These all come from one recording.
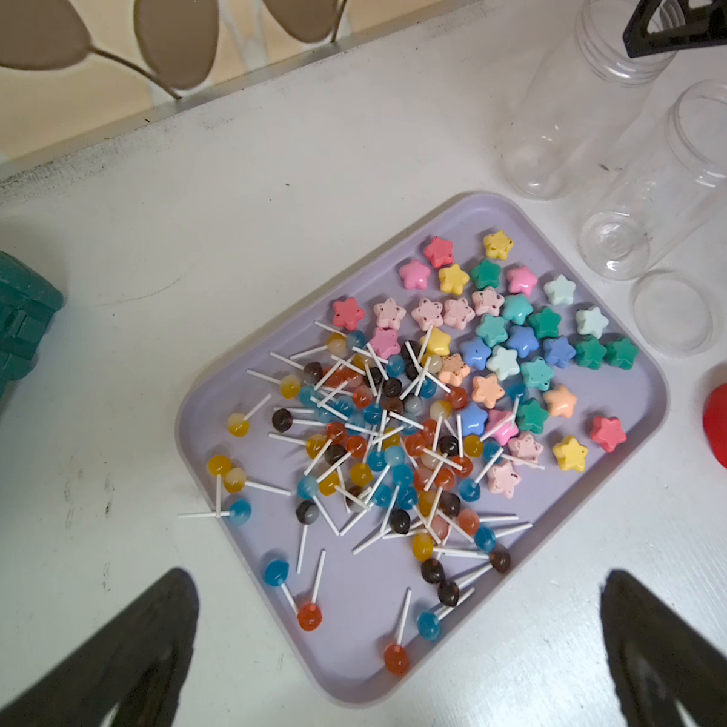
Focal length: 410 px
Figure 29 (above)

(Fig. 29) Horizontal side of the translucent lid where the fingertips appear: left
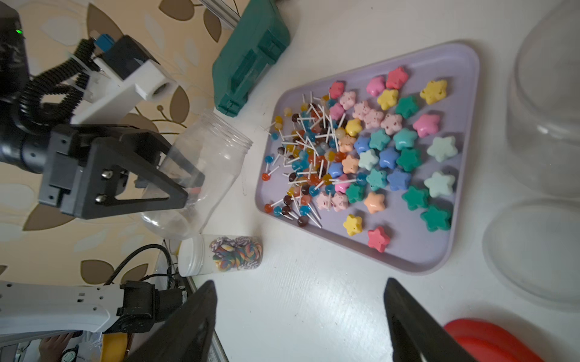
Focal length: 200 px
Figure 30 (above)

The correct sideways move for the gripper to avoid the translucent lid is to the left.
